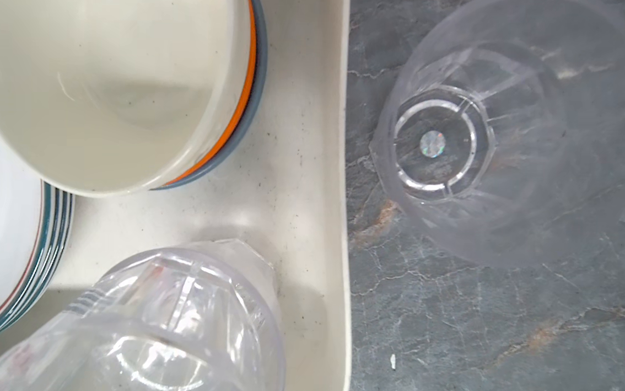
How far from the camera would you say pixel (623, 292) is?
Roughly 228 millimeters.
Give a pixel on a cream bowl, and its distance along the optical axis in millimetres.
(103, 48), 170 millimeters
